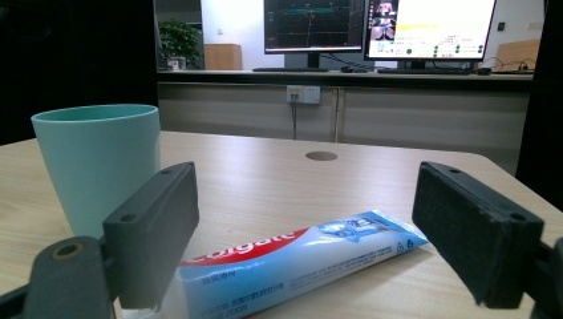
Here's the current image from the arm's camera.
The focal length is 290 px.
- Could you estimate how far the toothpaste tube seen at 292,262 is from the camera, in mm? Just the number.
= 168
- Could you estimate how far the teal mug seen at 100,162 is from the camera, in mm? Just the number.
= 199
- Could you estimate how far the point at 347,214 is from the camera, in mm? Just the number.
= 276
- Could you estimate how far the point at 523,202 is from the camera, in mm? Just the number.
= 295
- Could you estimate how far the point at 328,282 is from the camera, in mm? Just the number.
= 181
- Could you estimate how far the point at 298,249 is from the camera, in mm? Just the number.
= 176
